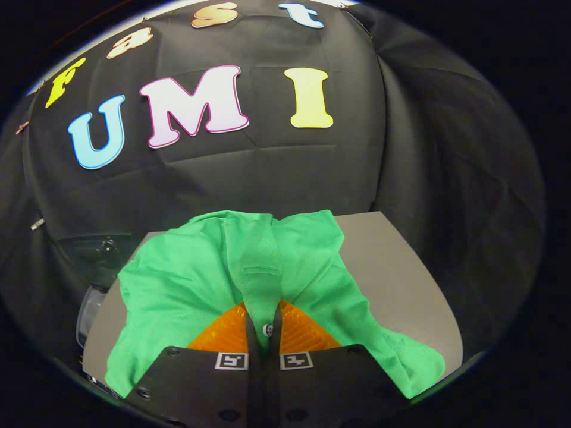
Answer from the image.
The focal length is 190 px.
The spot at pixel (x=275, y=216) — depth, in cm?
about 78.8 centimetres
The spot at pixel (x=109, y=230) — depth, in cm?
about 60.7 centimetres
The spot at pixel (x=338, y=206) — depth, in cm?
about 81.9 centimetres
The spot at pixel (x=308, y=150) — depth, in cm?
about 67.4 centimetres
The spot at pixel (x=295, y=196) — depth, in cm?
about 76.1 centimetres
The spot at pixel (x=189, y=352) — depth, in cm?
about 5.6 centimetres
